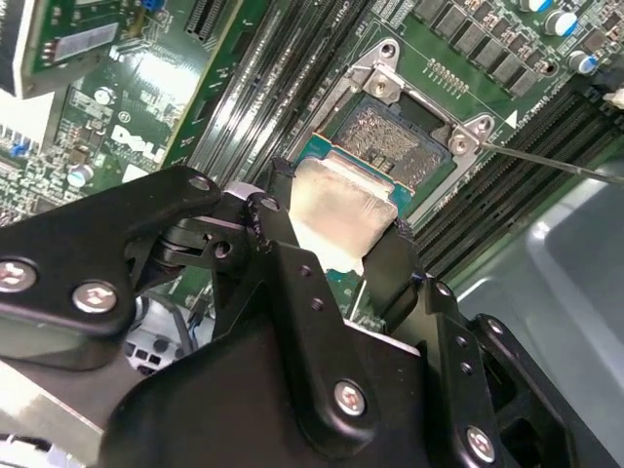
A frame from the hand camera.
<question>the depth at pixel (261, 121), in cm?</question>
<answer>17.4 cm</answer>
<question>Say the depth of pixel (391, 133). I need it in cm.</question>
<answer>17.4 cm</answer>
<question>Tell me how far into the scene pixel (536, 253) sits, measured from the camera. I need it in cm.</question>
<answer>19.9 cm</answer>
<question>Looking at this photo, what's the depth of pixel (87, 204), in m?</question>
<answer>0.076 m</answer>
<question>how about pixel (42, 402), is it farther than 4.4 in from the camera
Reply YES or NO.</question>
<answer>NO</answer>
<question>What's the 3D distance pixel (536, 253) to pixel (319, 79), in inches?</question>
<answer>5.5 in</answer>
